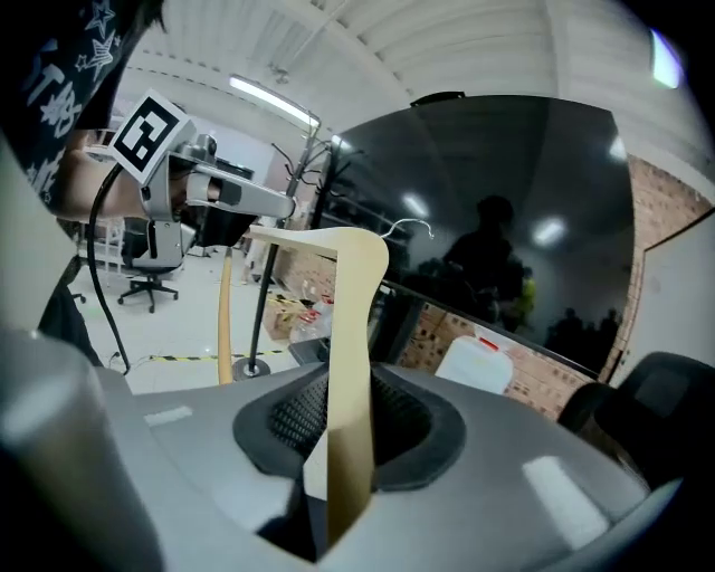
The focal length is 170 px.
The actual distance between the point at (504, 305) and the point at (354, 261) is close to 34 centimeters.
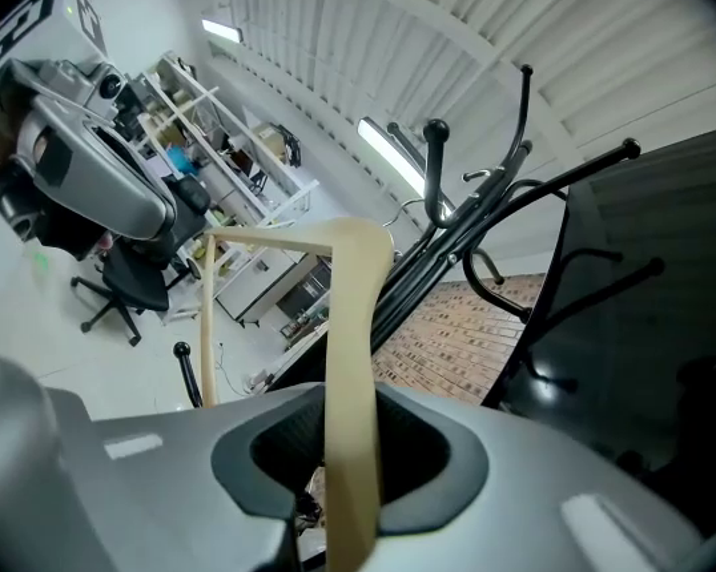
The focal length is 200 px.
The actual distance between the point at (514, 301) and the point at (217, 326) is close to 304 centimeters.
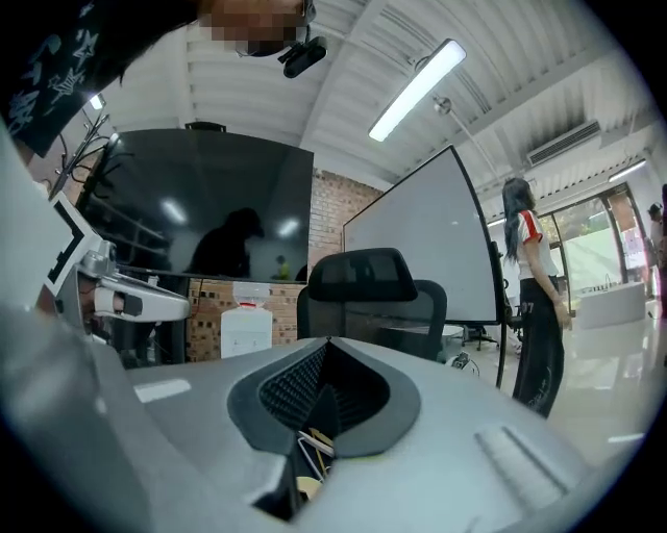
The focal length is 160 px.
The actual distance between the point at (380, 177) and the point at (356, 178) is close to 54 centimeters.
